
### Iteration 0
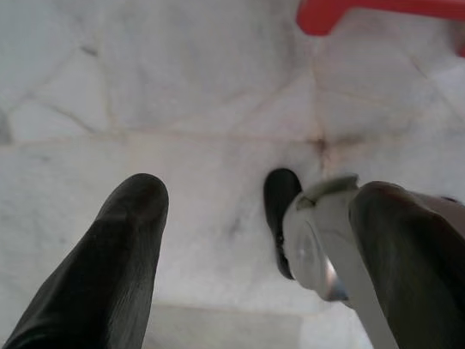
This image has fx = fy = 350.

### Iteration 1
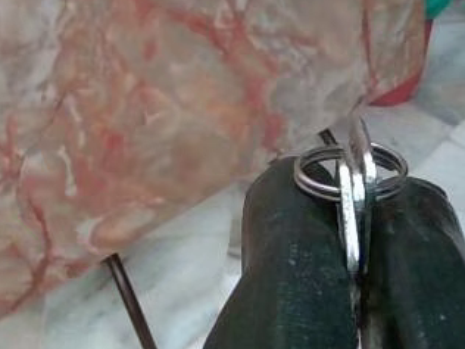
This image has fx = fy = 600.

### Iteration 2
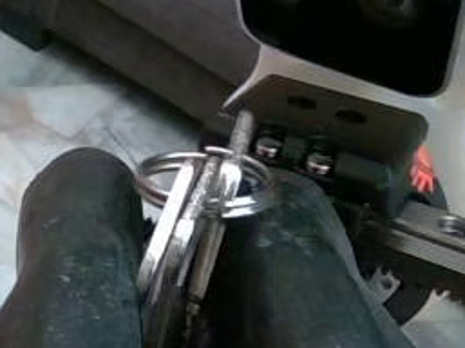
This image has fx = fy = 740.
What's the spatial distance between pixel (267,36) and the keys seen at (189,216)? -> 2.8in
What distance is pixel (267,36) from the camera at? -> 5.8in
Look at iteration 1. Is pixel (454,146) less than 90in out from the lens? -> yep
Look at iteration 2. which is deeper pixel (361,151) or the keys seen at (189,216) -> pixel (361,151)
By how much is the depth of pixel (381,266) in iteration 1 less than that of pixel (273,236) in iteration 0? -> 21.6in
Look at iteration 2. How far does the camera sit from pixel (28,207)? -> 3.3in
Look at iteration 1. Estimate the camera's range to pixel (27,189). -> 29.5in
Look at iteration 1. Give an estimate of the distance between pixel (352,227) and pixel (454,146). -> 49.2in
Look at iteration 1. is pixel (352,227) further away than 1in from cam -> yep
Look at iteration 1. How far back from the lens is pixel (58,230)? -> 31.5in
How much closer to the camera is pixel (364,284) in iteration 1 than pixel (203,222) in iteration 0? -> 22.6in
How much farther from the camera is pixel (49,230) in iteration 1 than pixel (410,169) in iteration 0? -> 7.1in
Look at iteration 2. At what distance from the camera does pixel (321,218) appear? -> 3.4in
